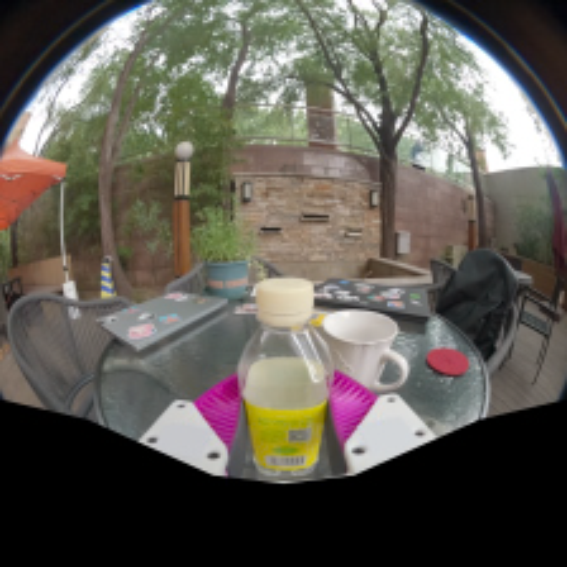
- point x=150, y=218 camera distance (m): 2.175
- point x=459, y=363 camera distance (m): 0.265
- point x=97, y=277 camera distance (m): 2.515
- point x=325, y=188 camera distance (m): 3.342
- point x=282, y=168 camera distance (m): 3.217
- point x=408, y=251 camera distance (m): 3.632
